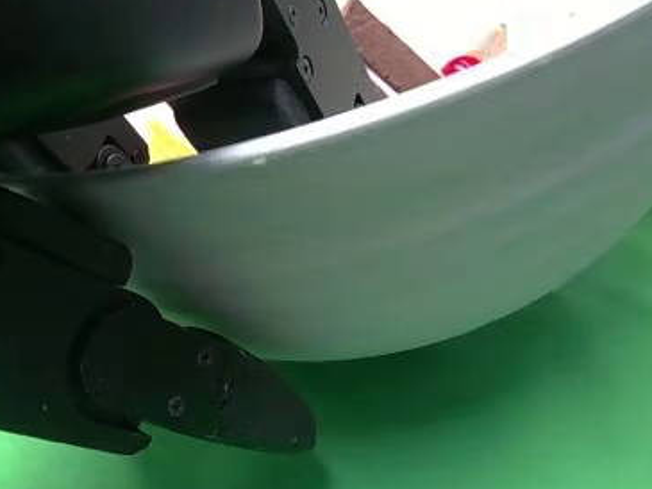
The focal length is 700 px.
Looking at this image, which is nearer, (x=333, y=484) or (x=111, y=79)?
(x=111, y=79)

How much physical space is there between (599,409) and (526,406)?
15mm

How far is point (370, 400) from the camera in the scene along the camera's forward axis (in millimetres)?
168

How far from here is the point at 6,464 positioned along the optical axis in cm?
16.5

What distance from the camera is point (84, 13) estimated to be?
0.075m

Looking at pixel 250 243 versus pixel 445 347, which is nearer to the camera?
pixel 250 243

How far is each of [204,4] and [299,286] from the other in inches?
2.03

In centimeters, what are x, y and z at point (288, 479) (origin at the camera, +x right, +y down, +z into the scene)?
(-0.8, 5.1, 15.3)

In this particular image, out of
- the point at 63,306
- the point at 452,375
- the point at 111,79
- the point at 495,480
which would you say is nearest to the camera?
the point at 111,79

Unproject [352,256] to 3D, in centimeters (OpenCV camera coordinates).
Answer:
(0.4, 0.2, 11.3)

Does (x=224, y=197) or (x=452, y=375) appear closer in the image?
(x=224, y=197)

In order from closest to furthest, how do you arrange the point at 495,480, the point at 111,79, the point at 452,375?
the point at 111,79
the point at 495,480
the point at 452,375

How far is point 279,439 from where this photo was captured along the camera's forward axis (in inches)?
5.55

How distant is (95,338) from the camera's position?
4.07 inches

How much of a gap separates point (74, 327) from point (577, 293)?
0.136 m

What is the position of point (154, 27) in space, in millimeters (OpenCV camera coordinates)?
(-21, -26, 83)

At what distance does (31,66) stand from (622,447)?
13.6 cm

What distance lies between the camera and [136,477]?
157mm

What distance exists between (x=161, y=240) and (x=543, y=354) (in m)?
0.102

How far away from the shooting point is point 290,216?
0.359ft

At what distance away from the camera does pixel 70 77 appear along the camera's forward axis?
2.92 inches

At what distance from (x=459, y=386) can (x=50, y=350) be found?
0.102m

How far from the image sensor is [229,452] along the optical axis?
16.1 cm
